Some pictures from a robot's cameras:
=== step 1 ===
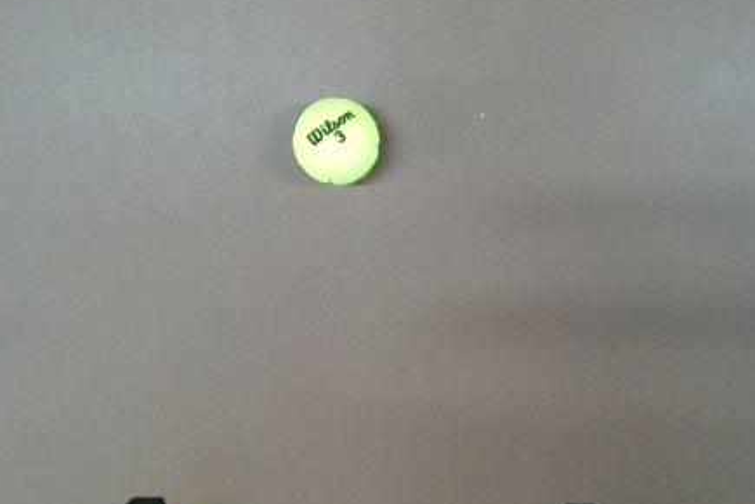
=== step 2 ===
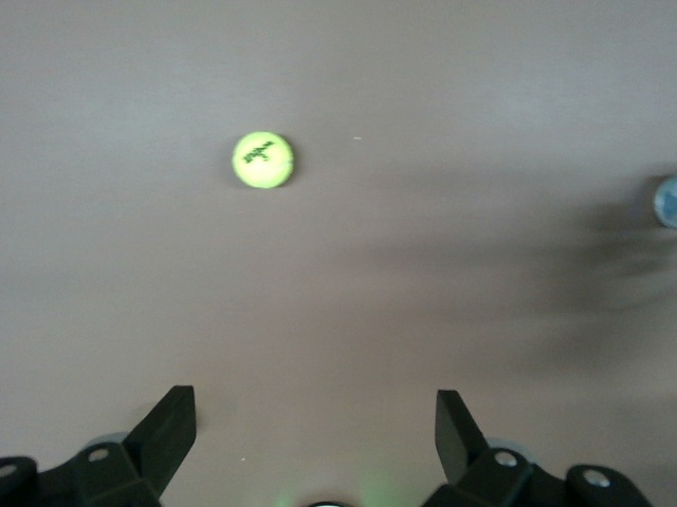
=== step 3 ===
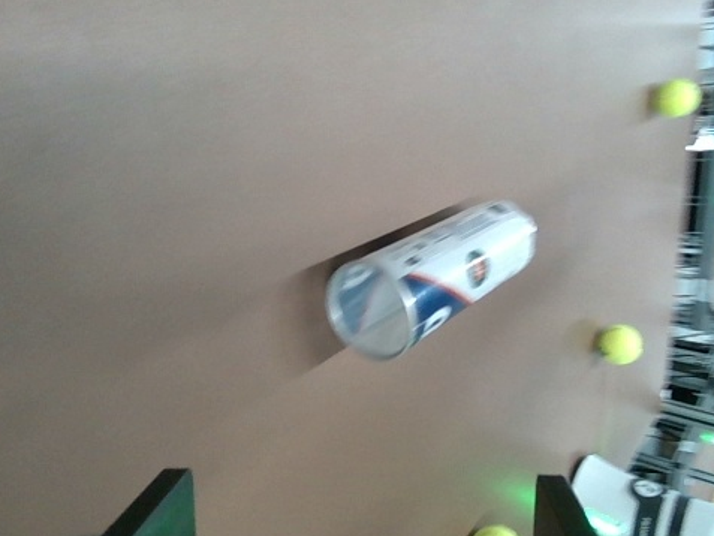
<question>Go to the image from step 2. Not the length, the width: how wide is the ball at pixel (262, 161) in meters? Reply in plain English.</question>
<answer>0.076 meters, roughly.</answer>
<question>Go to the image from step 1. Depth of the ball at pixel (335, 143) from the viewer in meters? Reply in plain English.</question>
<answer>It's about 0.516 meters away.</answer>
